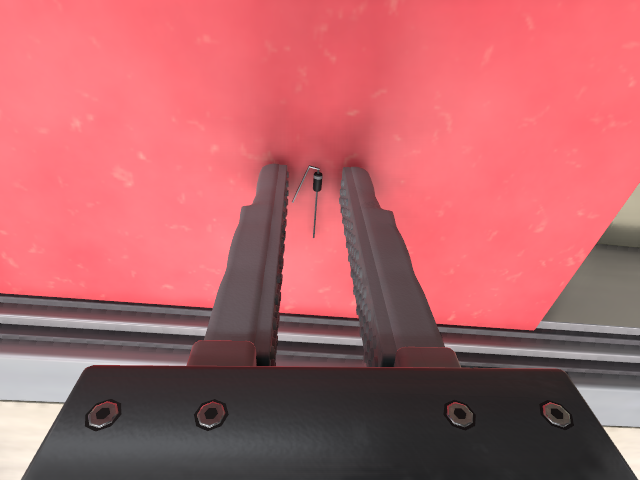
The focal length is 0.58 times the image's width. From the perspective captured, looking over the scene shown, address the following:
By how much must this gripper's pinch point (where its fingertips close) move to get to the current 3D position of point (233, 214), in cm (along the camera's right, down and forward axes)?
(-3.7, 1.3, 1.0)

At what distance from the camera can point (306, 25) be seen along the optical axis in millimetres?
131

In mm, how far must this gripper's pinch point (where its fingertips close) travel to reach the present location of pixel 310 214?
17

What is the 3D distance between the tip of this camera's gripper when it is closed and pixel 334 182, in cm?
0.9

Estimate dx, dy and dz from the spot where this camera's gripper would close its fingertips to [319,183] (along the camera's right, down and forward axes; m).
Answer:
(0.002, 0.000, -0.003)

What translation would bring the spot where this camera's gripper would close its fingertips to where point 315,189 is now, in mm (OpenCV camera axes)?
(1, 3, -1)

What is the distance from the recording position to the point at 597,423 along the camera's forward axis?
58 millimetres

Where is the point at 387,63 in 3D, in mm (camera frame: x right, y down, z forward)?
(25, -64, 139)

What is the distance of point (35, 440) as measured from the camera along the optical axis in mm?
243

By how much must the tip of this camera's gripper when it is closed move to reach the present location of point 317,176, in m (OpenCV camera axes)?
(0.001, -0.002, -0.005)

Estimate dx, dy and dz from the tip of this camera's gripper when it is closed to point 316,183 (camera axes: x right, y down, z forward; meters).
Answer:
(0.001, 0.000, -0.003)

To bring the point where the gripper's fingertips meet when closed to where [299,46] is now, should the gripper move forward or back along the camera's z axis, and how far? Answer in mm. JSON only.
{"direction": "back", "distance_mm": 31}

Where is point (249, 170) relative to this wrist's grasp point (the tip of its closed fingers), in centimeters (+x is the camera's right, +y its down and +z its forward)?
(-2.8, -0.5, -0.3)

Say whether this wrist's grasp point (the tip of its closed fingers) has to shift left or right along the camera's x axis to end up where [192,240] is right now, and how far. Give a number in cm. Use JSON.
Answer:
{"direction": "left", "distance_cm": 5.9}

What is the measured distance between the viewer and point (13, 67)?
0.136 m

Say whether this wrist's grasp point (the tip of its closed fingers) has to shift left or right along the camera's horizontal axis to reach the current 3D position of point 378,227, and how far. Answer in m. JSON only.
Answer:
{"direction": "right", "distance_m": 0.021}

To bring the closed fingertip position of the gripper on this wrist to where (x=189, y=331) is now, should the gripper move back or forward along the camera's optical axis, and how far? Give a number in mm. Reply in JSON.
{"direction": "forward", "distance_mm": 44}
